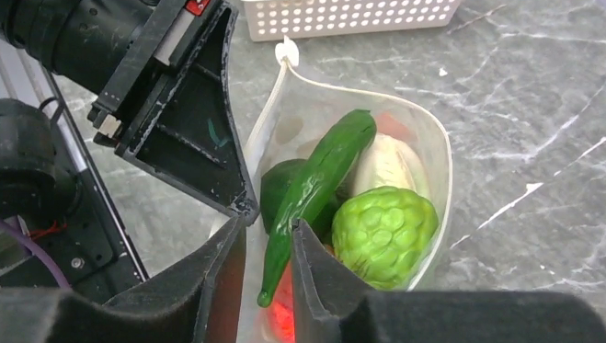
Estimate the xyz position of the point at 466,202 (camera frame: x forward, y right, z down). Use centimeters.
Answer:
(45.8, 18.3, 3.5)

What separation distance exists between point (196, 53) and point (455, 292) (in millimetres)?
198

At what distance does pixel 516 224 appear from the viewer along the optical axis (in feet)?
1.48

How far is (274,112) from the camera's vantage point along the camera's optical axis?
0.807 feet

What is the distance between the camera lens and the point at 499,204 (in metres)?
0.46

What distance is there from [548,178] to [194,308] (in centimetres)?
50.7

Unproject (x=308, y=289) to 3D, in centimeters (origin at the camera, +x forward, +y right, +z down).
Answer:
(8.1, 0.1, 2.4)

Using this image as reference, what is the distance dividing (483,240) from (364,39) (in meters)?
0.29

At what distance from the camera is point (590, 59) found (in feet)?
1.79

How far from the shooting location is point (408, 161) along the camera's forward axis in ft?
0.98

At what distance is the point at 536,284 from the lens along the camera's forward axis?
1.402 ft

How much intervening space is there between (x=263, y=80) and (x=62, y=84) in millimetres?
257

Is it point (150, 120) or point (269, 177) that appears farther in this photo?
point (269, 177)

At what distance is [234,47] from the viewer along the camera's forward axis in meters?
0.53

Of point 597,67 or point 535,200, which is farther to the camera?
point 597,67

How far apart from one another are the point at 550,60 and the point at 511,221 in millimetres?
241

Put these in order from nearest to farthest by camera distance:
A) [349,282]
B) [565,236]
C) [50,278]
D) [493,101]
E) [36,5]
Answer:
[349,282] → [36,5] → [50,278] → [565,236] → [493,101]

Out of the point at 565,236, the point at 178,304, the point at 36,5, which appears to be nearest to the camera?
the point at 178,304

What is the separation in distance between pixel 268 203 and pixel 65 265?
0.27m

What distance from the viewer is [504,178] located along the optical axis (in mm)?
472

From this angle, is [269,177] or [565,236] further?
[565,236]

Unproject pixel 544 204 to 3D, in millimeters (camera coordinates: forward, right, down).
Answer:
(463, 272, 38)

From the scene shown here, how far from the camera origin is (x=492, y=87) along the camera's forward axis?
520mm
